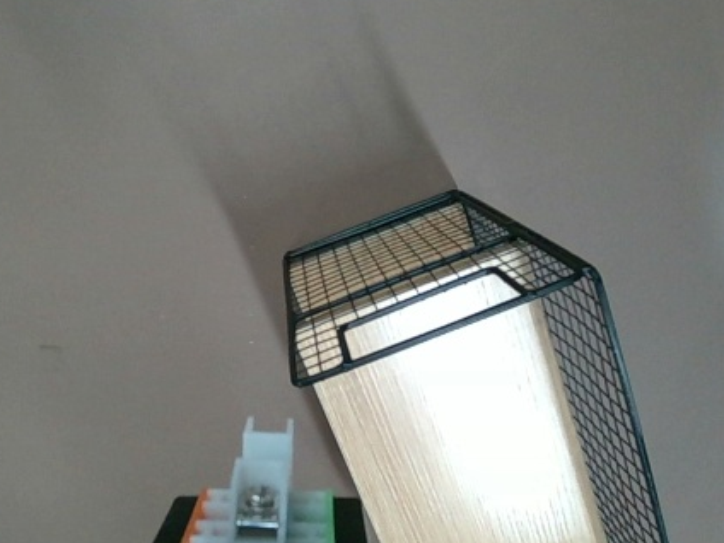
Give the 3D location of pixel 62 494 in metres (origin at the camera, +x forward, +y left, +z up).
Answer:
(0.590, 0.282, -0.210)

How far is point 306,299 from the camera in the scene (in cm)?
45.3

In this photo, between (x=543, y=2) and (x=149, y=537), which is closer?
(x=543, y=2)

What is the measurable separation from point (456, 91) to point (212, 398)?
1.097ft

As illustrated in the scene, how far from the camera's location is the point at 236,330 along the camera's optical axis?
57.1 cm

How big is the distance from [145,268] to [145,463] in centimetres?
18.7

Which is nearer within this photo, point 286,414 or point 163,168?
point 163,168

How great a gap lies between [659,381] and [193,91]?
491 millimetres

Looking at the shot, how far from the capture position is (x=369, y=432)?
1.431ft

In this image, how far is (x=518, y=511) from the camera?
1.529 ft

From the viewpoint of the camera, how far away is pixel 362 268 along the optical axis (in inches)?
18.38

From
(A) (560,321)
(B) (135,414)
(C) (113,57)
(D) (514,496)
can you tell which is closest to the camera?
(A) (560,321)

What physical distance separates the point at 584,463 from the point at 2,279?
1.572 feet

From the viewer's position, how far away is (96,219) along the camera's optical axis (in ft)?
1.75

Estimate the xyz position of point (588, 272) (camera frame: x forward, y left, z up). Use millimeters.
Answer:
(333, -110, -1)

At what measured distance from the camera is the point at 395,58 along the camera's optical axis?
1.741 feet

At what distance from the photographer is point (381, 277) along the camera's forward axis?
1.418 feet

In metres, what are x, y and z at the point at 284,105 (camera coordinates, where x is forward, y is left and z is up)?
(0.528, 0.062, 0.131)

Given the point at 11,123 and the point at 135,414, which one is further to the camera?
the point at 135,414

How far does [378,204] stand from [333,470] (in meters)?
0.25

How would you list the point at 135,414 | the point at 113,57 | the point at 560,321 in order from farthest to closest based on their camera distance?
1. the point at 135,414
2. the point at 113,57
3. the point at 560,321

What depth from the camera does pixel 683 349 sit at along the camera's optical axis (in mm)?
629

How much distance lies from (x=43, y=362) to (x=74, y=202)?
147 mm
